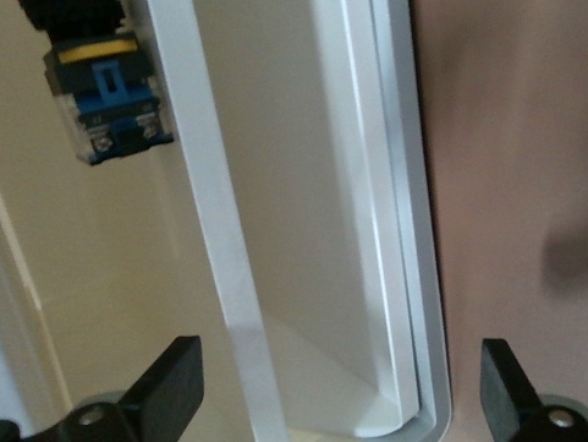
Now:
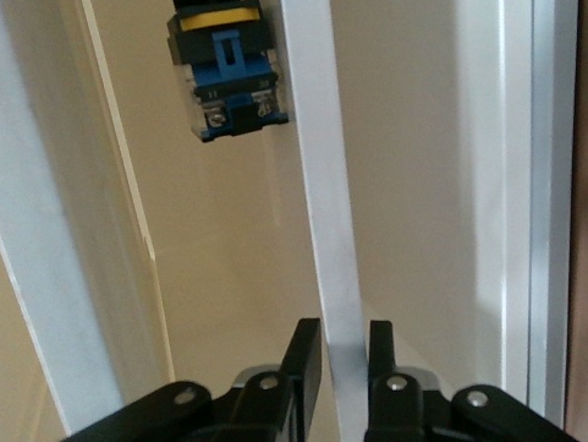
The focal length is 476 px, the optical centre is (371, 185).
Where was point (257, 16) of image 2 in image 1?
[134, 47]
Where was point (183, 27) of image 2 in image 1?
[62, 60]
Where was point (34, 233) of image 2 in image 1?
out of view
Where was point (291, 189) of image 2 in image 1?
[181, 195]
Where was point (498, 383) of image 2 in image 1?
[390, 352]
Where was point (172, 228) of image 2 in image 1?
[61, 271]
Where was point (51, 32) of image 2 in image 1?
out of view
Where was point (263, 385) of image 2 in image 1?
on the gripper
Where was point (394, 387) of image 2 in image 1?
on the gripper
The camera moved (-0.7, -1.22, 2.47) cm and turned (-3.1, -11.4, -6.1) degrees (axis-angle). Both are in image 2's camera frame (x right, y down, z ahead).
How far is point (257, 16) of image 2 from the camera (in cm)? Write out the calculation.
Match in image 1: (134, 47)
Lens distortion: small
Corrected for the turn = (134, 47) rotated by (3.1, 11.4, 6.1) degrees = (256, 11)
Parallax in y = 11 - 16 = -5 px, too small to triangulate
Depth ~ 13.3 cm
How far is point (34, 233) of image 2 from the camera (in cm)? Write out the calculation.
Match in image 1: out of view, so can't triangulate
Depth ~ 10.2 cm
